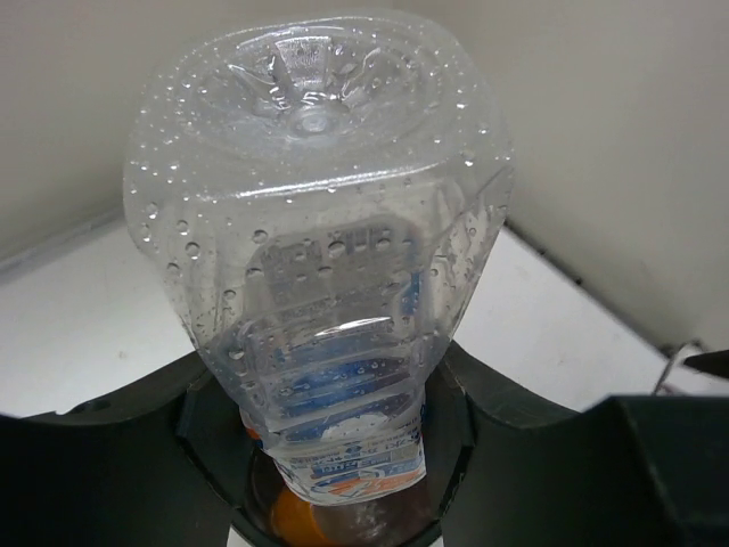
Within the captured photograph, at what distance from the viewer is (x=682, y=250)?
2.212 ft

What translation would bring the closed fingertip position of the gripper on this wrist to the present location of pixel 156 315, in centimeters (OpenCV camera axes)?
(-24.8, 3.1, 41.7)

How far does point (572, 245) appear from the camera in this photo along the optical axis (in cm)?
80.4

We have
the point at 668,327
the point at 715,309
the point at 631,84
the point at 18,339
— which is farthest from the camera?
the point at 668,327

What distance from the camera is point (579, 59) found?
0.634 m

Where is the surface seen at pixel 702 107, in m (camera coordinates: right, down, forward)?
(0.443, -0.217, 0.565)

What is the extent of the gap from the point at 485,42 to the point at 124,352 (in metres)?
0.698

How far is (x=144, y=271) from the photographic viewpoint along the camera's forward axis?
595mm

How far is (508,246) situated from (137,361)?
59.2cm

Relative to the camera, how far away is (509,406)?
0.076 meters

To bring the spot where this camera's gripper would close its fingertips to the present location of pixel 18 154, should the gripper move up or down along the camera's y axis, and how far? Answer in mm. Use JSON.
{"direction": "up", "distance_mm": 156}

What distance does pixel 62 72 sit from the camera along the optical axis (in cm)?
47.6

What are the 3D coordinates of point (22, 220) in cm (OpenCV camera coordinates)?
(-42.0, -7.2, 55.6)

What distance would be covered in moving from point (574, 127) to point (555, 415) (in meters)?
0.774

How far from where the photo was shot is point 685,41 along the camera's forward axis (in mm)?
543

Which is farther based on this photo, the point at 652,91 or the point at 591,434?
the point at 652,91

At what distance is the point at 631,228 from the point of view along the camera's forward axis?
28.08 inches

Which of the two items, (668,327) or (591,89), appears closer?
(591,89)

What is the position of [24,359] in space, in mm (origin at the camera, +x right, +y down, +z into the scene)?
(-378, 93, 505)

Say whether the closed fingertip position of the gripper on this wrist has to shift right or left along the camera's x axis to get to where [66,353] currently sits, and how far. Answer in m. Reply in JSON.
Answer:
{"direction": "left", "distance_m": 0.333}

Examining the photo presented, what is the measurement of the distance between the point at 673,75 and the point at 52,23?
2.369 ft

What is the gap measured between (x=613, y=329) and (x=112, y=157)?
78.7cm

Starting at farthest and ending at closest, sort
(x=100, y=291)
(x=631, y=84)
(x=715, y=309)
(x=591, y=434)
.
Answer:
(x=715, y=309)
(x=631, y=84)
(x=100, y=291)
(x=591, y=434)

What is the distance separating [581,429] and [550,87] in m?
0.771

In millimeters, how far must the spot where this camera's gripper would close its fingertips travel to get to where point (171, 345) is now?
462

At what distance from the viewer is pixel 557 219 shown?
79.8 cm

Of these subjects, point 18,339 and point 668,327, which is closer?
point 18,339
